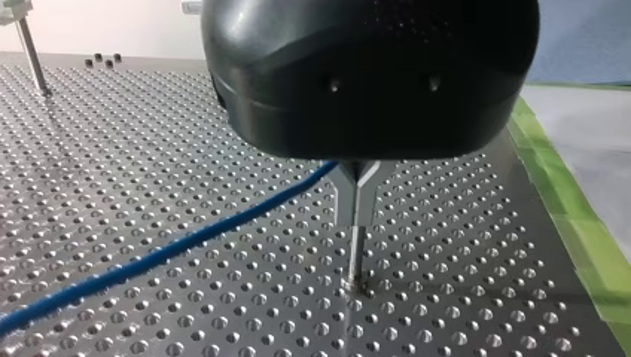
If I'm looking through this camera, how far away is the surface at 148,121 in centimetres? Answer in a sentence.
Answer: The surface at 148,121 appears at a camera distance of 50.1 cm.
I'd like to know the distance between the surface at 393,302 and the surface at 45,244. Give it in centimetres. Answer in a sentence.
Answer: As the crow flies, the surface at 393,302 to the surface at 45,244 is 24.9 cm.
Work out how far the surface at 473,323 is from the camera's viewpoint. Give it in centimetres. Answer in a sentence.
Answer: In camera coordinates, the surface at 473,323 has a depth of 27.4 cm.
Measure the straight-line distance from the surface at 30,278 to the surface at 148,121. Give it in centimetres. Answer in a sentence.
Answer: The distance from the surface at 30,278 to the surface at 148,121 is 24.8 cm.
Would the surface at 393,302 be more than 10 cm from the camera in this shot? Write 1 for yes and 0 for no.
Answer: 1
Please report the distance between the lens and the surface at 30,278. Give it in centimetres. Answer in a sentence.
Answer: The range from the camera to the surface at 30,278 is 29.4 cm.
